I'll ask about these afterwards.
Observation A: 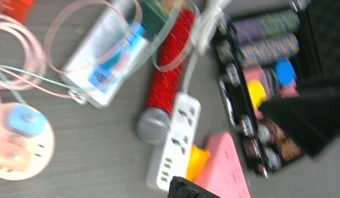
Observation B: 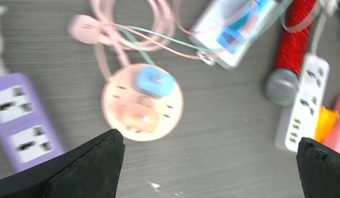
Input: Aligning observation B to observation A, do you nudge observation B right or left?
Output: left
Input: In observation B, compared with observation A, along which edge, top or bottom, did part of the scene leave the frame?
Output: top
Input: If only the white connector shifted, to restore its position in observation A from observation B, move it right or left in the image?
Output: left
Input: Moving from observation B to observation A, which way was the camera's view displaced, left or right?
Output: right
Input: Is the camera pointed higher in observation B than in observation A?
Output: no
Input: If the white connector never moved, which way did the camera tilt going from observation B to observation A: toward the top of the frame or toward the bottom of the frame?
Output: toward the top of the frame
